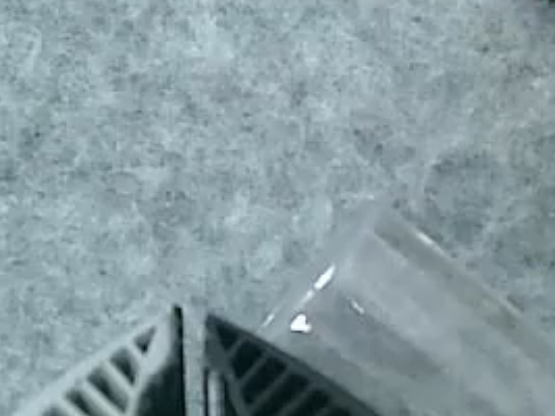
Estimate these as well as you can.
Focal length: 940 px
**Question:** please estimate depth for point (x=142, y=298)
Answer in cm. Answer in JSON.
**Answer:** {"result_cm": 14.6}

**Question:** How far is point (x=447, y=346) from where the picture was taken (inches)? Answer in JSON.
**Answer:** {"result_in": 5.9}

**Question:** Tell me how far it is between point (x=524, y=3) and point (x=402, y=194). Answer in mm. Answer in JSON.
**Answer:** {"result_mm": 44}

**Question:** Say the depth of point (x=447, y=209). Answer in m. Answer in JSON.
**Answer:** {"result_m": 0.157}

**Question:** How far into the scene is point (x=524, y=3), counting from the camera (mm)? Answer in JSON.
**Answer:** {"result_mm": 170}

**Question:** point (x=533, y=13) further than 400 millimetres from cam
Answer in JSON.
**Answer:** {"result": false}

